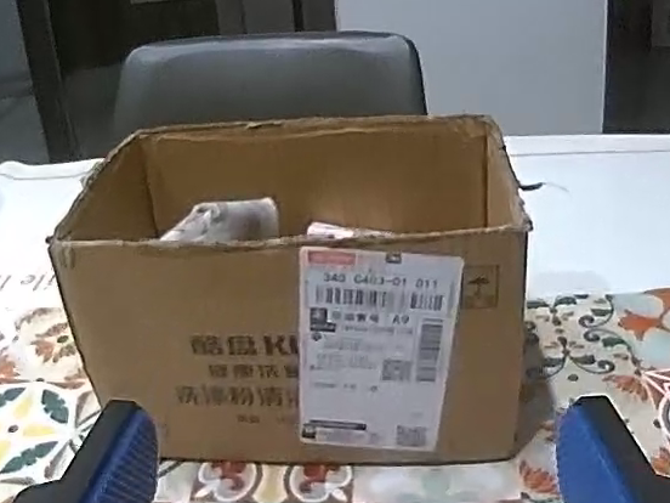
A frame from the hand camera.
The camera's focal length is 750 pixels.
the box broader than 520 millimeters
A. Yes
B. No
B
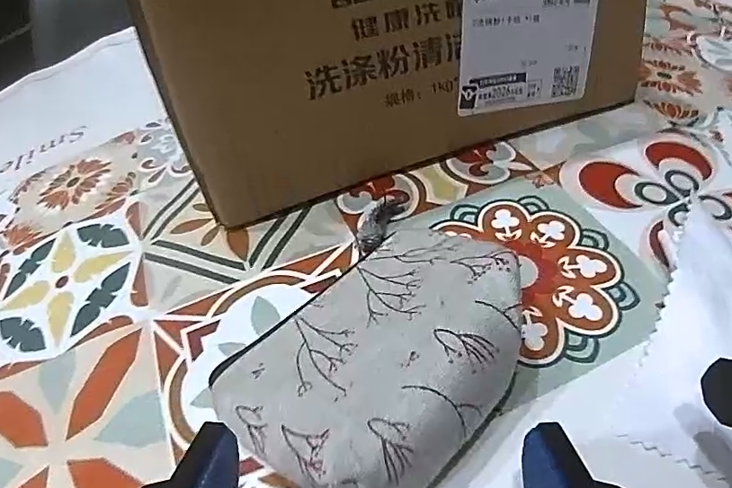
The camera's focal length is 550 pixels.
the grey soft pouch broader than 49 millimeters
A. Yes
B. No
A
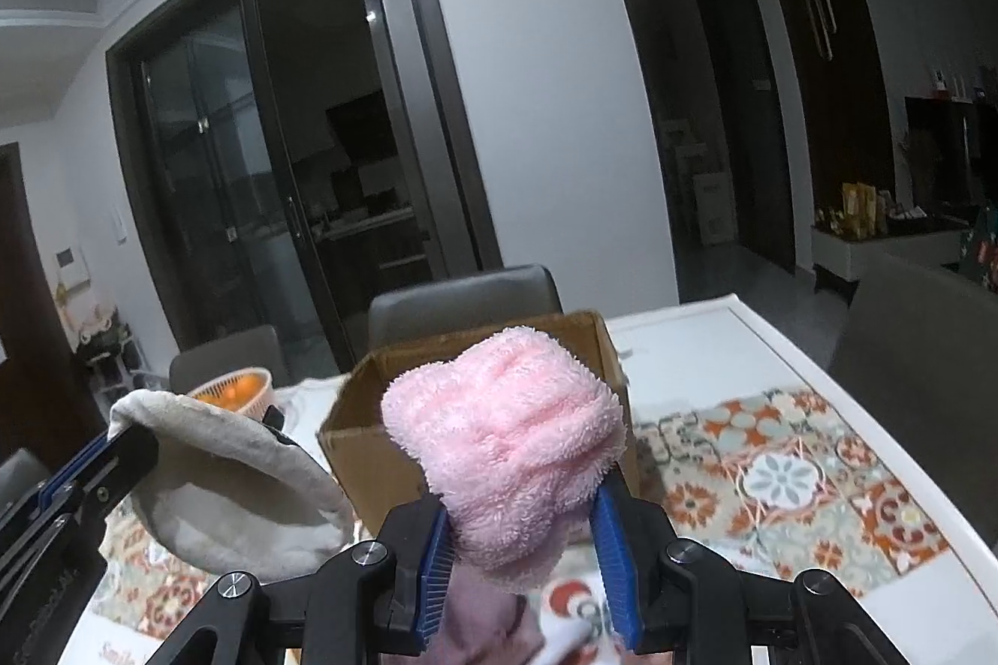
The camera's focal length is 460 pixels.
the fluffy pink plush roll broader than 20 millimeters
A. Yes
B. No
A
